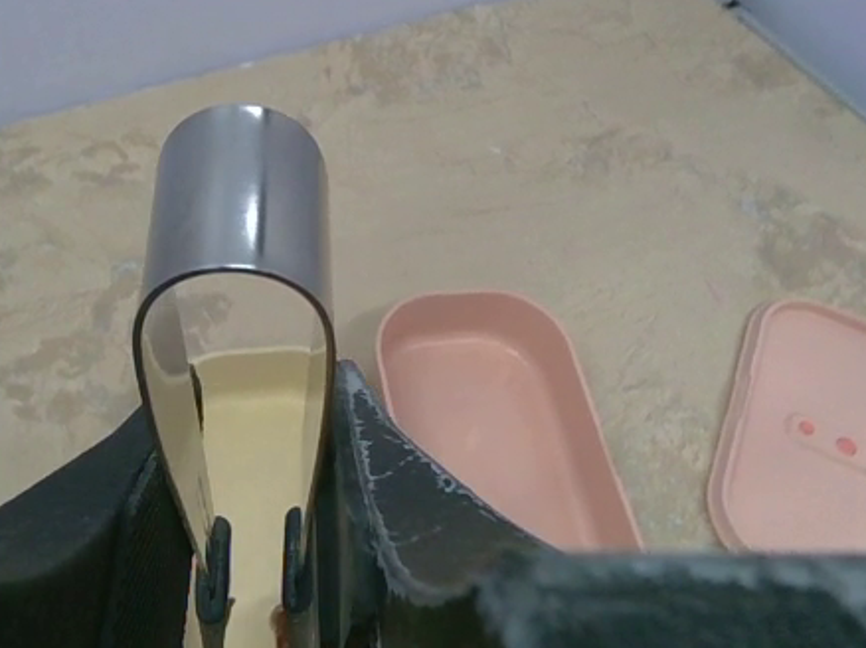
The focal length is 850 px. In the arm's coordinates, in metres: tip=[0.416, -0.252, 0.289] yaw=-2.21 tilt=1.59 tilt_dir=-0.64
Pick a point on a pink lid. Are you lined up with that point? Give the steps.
Pink lid: pixel (823, 449)
Going straight down, the gripper lands: below the picture
Error right in the picture: about 0.299 m
Error up in the picture: about 0.135 m
Picture right, in the arm's axes = (cos(yaw), sin(yaw)) = (cos(-2.21), sin(-2.21)) = (-0.597, -0.803)
Picture up, in the arm's axes = (-sin(yaw), cos(yaw)) = (0.803, -0.597)
Move = error right * picture right + error up * picture up = 0.299 * (-0.597, -0.803) + 0.135 * (0.803, -0.597) = (-0.070, -0.321) m
Goal = tip + move = (0.416, -0.252) + (-0.070, -0.321) = (0.346, -0.573) m
Distance to move = sqrt((-0.070)^2 + (-0.321)^2) = 0.329 m
Lined up (within 0.02 m)? 0.329 >= 0.02, so no
